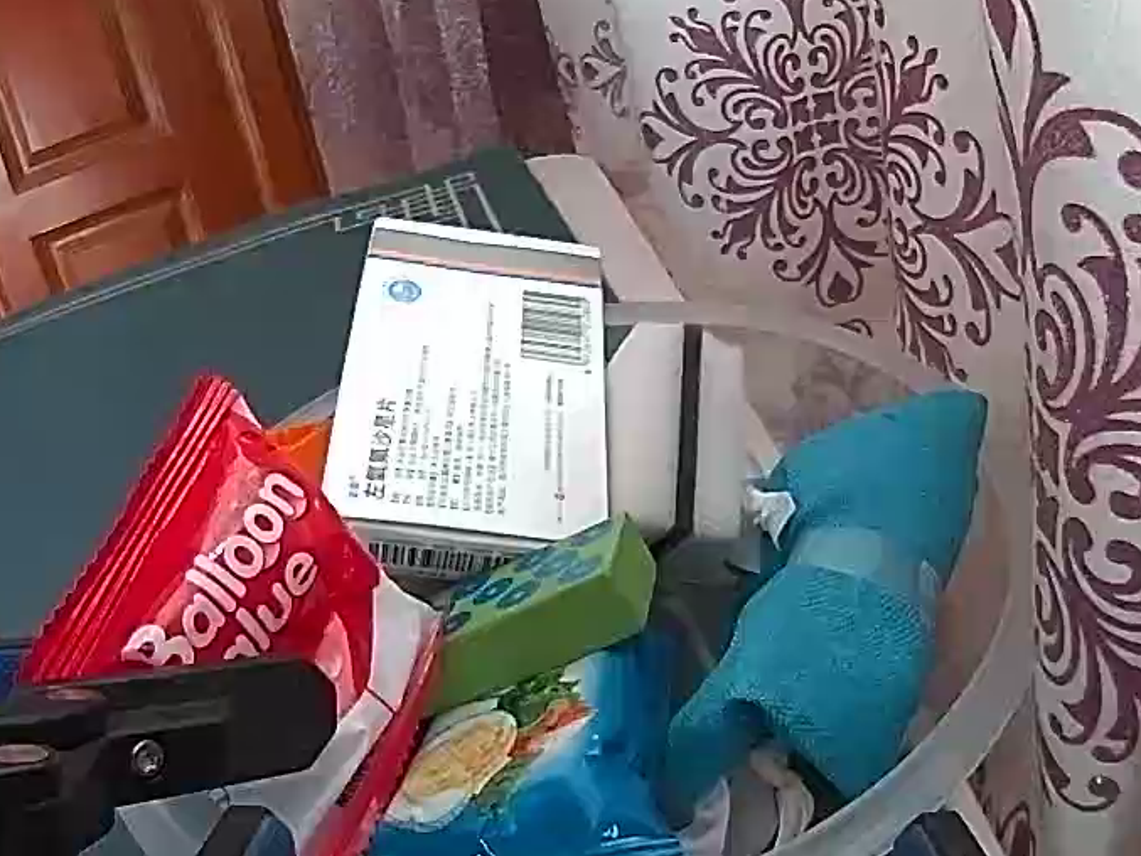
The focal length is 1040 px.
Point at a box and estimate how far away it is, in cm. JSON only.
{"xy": [467, 420], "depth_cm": 23.4}
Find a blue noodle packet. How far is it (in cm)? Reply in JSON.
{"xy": [523, 807], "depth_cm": 16.2}
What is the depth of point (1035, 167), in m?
0.12
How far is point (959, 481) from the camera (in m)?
0.22
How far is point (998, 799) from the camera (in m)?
0.21
